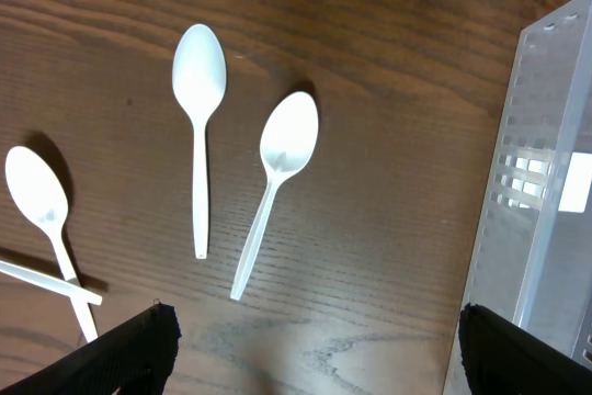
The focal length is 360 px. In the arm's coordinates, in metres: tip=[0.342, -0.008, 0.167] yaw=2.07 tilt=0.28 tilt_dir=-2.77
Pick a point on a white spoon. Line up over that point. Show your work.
White spoon: at (31, 179)
Spot straight below the gripper: (305, 200)
Gap right in the image ≈ -0.196 m
Gap up in the image ≈ 0.017 m
Image right, in the arm's axes = (cos(yaw), sin(yaw)) = (cos(2.07), sin(2.07)) = (-0.479, 0.878)
Image up, in the arm's axes = (-sin(yaw), cos(yaw)) = (-0.878, -0.479)
Move = gap right * image right + gap up * image up = -0.196 * (-0.479, 0.878) + 0.017 * (-0.878, -0.479) = (0.079, -0.180) m
New position = tip + move = (0.342, -0.008) + (0.079, -0.180) = (0.421, -0.188) m
Distance to move = sqrt(0.079^2 + (-0.180)^2) = 0.197 m
Lined up to begin with (within 0.02 m)? 0.197 >= 0.02, so no
